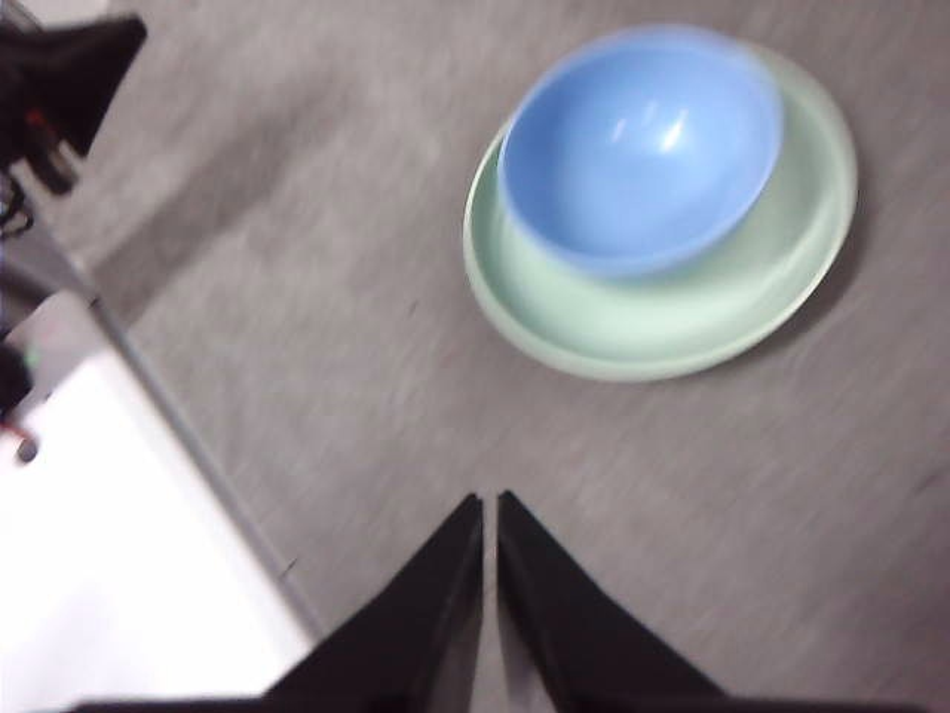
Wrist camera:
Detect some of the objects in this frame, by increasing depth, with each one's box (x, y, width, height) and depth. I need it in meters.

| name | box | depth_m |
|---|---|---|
| light green plate | [463, 48, 393, 332] | 0.347 |
| blue bowl | [499, 25, 283, 251] | 0.387 |

